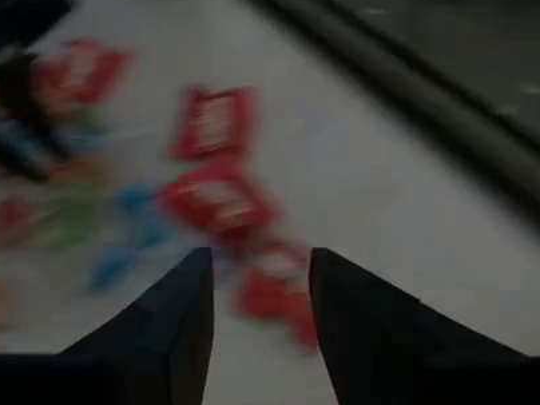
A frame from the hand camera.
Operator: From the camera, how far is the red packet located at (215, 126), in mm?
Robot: 383 millimeters
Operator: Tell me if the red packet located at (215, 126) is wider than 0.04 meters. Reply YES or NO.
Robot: YES
